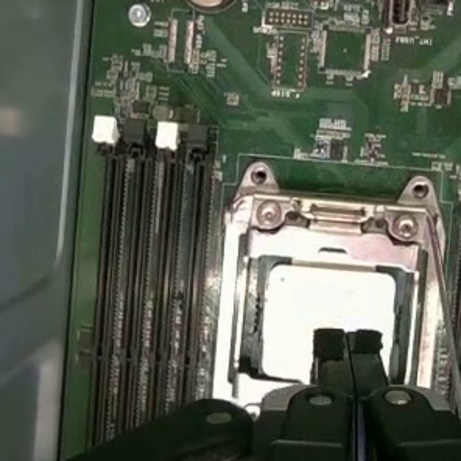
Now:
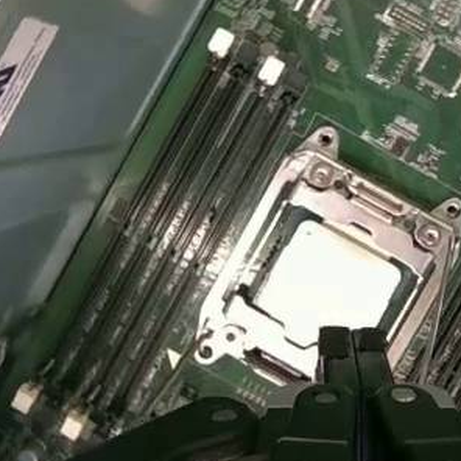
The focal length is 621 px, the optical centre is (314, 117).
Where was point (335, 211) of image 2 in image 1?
[299, 244]
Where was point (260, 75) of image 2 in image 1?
[159, 144]
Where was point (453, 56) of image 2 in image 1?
[350, 35]
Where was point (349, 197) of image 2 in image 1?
[307, 224]
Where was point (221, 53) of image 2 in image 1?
[111, 140]
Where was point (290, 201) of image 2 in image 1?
[250, 255]
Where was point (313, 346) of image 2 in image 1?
hidden
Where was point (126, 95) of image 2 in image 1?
[27, 229]
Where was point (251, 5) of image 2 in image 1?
[125, 76]
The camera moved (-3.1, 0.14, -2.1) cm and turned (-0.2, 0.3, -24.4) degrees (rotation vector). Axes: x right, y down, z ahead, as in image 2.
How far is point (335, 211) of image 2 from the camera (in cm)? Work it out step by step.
Match in image 1: (299, 244)
Lens distortion: small
With the camera's turn undone = (299, 244) rotated by (0.2, -0.3, 24.4) degrees = (245, 224)
Shift in x = 245 - 335 = -90 px
Pixels from centre = 245 - 314 = -69 px
Depth = (focal length * move right - pixels from centre * move ahead) / shift = (621 * (-3.1) - (-69) * (-2.1)) / (-90) = (-1925.1 - 144.9) / (-90) = -2070 / (-90) = 23.0 cm
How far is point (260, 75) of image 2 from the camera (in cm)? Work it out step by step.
Match in image 1: (159, 144)
Lens distortion: small
With the camera's turn undone = (159, 144) rotated by (0.2, -0.3, 24.4) degrees = (159, 75)
Shift in x = 159 - 260 = -101 px
Pixels from centre = 159 - 314 = -155 px
Depth = (focal length * move right - pixels from centre * move ahead) / shift = (621 * (-3.1) - (-155) * (-2.1)) / (-101) = (-1925.1 - 325.5) / (-101) = -2250.6 / (-101) = 22.3 cm
